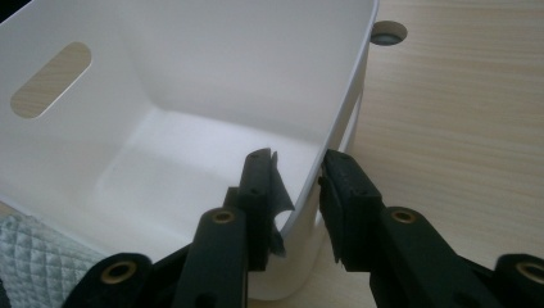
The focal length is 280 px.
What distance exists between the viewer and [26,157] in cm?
22.7

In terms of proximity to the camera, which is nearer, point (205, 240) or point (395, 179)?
point (205, 240)

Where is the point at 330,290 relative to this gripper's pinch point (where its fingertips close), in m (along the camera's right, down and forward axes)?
(0.036, 0.094, 0.096)

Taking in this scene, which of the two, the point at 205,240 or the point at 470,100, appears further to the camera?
the point at 470,100

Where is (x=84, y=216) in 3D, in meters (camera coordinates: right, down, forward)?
(-0.180, 0.059, 0.267)

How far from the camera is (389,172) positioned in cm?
24.8

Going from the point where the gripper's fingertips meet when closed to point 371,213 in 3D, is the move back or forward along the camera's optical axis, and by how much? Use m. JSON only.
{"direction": "back", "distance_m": 0.038}

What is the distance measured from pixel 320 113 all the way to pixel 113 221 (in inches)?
8.79

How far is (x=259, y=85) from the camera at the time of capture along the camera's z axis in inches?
10.82

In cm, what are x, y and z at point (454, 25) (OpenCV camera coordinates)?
(21.7, -15.3, 32.6)

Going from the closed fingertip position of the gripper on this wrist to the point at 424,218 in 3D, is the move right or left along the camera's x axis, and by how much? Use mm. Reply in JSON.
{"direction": "right", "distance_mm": 30}

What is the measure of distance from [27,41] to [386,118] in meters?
0.31

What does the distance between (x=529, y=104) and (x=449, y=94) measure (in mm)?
66

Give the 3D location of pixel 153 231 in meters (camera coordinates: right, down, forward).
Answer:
(-0.107, 0.070, 0.254)

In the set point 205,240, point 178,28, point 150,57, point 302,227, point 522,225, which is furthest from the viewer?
point 150,57

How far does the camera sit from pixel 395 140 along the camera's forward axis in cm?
26.3

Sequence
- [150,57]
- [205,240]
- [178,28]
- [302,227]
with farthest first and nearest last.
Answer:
[150,57]
[178,28]
[302,227]
[205,240]

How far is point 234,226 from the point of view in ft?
0.22

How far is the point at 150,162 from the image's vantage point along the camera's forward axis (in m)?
0.29

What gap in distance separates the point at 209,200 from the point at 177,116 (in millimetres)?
115

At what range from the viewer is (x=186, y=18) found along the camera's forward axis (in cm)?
24.7

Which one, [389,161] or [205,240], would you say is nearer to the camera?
[205,240]

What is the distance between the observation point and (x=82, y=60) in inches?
16.89

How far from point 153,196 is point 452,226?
263 mm

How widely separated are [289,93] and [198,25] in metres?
0.10

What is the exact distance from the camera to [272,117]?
286 mm

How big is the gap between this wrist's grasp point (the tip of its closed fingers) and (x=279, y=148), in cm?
16.4
